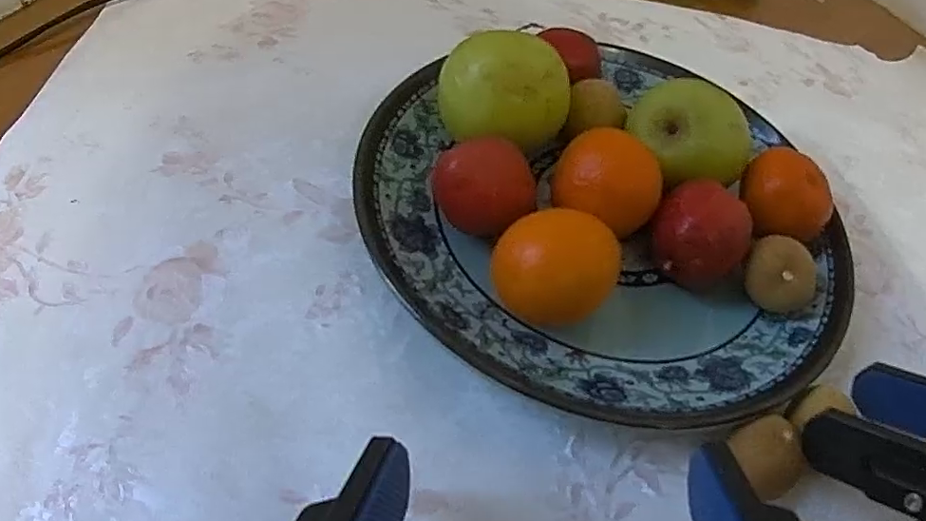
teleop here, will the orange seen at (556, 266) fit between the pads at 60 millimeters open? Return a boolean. True
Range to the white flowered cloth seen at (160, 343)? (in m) Approximately 0.141 meters.
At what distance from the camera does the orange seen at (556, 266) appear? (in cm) Approximately 14.6 centimeters.
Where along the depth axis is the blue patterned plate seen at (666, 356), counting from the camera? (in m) Approximately 0.168 meters.
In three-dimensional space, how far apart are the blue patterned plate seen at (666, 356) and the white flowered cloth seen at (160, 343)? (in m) Approximately 0.149 meters.
